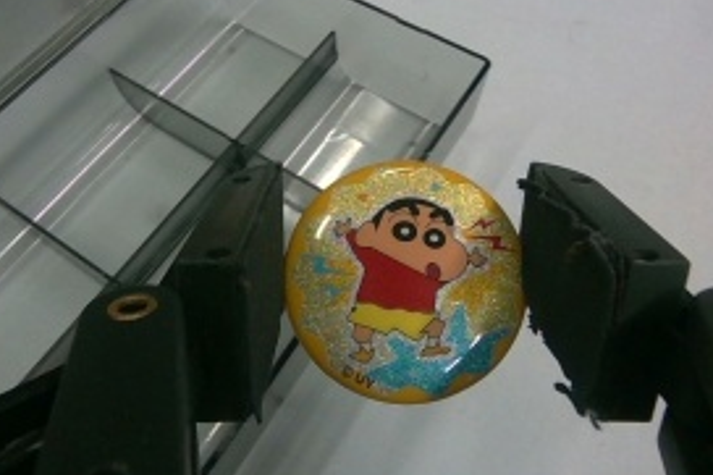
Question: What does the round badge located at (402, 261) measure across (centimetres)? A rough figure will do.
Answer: Roughly 4 cm.

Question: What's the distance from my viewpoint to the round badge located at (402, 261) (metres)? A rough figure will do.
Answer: Maybe 0.09 m.

